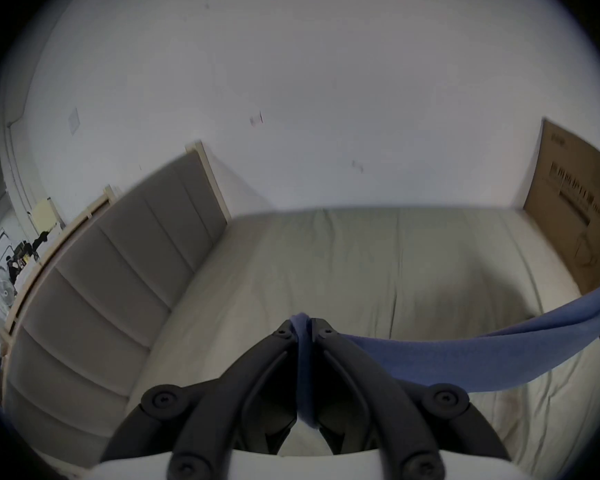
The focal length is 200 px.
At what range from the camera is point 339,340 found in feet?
0.271

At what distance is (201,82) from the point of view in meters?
0.502

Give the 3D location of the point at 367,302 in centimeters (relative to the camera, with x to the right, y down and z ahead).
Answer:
(15.4, 14.4, 41.8)

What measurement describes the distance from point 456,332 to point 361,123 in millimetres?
645

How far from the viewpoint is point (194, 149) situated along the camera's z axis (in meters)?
0.643

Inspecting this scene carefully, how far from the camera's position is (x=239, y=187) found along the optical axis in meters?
0.788

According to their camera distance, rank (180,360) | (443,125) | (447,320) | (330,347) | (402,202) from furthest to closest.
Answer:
(402,202)
(443,125)
(180,360)
(447,320)
(330,347)

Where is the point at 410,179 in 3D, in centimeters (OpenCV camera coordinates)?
(41.0, -22.7, 63.5)

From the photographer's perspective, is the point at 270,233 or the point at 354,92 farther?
the point at 270,233

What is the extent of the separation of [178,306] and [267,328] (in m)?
0.318

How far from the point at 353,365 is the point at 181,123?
2.994 ft

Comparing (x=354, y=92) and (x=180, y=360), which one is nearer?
(x=180, y=360)

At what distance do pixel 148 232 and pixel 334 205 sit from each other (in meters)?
0.659

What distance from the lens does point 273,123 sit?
0.596 meters

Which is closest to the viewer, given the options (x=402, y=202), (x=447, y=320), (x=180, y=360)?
(x=447, y=320)

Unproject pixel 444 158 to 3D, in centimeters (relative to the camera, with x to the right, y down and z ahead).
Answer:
(52.4, -29.8, 54.7)

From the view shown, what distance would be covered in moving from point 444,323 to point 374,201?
1.709 ft

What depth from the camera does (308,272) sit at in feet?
1.718

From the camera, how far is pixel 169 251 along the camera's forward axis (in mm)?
513

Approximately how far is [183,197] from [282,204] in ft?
1.291

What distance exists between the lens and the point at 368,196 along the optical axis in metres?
0.718

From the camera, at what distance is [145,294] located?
1.362ft

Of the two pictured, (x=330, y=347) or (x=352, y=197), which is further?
(x=352, y=197)
